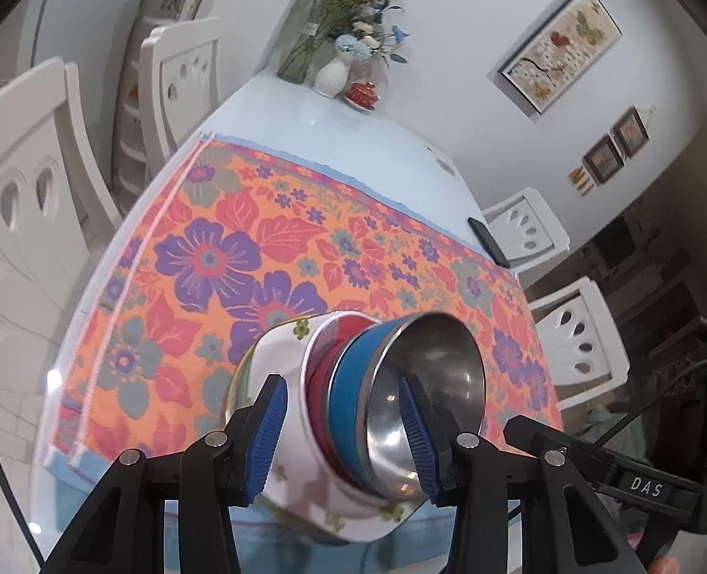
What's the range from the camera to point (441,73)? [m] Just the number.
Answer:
0.839
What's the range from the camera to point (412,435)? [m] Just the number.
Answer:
0.094
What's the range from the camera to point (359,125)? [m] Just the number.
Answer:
0.777
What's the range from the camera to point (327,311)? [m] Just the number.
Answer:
0.327
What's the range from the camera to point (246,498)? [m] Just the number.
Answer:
0.061
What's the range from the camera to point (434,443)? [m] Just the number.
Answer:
0.078
